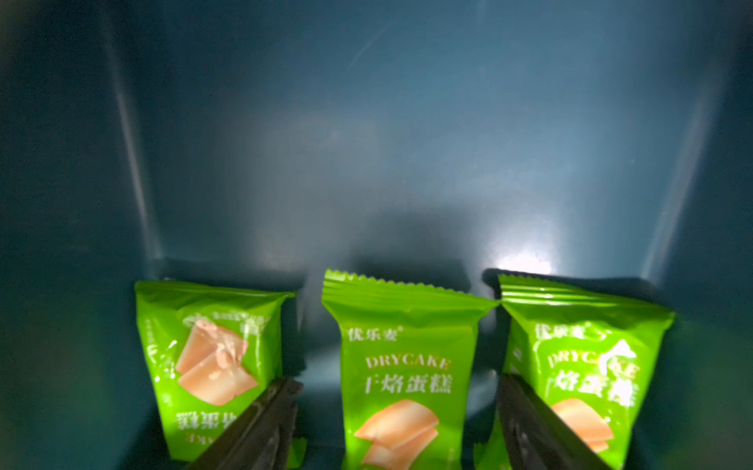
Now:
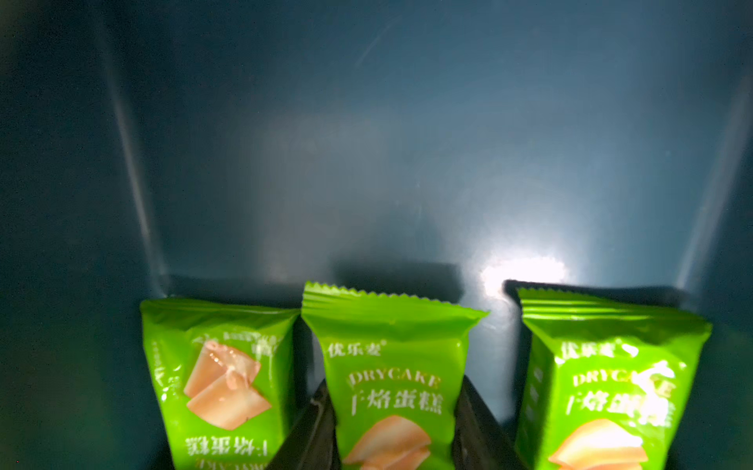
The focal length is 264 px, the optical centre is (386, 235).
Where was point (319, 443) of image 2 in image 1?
on the gripper
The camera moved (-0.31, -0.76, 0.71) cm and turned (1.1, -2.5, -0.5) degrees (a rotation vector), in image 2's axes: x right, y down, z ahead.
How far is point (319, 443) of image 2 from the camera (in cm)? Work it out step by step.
Same point in image 1: it moves with the camera, so can't triangulate
Depth by eye ≈ 7.0 cm
